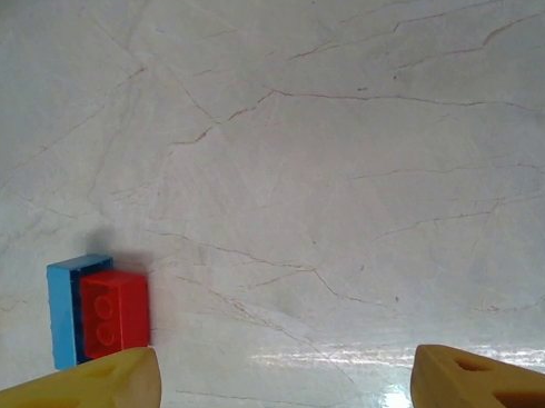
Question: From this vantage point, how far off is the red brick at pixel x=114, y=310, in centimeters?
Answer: 24.3 cm

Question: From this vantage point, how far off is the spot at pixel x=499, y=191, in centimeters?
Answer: 16.8 cm

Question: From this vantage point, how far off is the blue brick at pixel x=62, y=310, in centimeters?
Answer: 24.8 cm

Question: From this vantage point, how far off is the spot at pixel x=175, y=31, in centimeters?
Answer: 22.8 cm

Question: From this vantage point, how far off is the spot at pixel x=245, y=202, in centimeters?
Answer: 22.1 cm

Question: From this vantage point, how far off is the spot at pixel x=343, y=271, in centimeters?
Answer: 20.1 cm

